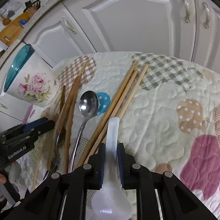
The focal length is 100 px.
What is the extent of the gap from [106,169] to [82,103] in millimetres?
98

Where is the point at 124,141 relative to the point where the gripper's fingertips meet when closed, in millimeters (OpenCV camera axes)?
(18, -10, 1)

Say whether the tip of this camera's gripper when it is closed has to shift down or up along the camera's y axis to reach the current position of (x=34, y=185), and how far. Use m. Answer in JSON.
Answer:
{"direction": "down", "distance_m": 0.114}

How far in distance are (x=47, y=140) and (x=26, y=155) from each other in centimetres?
11.1

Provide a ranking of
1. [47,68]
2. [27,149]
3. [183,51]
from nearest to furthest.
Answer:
1. [27,149]
2. [47,68]
3. [183,51]

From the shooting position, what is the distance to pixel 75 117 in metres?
0.171

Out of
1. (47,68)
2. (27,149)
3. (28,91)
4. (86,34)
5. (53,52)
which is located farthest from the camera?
(53,52)

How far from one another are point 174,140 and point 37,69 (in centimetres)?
26.0

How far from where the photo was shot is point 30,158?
0.177 meters

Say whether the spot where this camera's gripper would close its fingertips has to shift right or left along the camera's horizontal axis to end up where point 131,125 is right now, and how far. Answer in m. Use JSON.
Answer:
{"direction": "right", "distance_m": 0.028}

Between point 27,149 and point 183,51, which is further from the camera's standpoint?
point 183,51

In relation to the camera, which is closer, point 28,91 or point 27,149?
point 27,149

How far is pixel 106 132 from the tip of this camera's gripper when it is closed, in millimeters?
22

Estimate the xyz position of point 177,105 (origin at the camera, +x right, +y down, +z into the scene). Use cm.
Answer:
(9.0, -0.8, 11.8)

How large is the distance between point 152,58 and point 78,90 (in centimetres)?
15.3

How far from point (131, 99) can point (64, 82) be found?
6.78 inches

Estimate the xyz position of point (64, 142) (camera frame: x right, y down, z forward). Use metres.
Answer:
(-0.078, 0.054, 0.157)

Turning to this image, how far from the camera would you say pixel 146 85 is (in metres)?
0.147

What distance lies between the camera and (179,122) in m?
0.109

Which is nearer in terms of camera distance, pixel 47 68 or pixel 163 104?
pixel 163 104

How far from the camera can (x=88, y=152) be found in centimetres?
13.2

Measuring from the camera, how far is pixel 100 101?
6.47 inches

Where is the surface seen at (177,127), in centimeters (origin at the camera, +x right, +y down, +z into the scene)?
(8.3, 1.9, 10.8)

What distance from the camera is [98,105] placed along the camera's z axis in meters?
0.153

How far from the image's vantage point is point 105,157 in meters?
0.110

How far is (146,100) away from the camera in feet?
0.452

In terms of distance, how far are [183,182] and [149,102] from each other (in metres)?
0.114
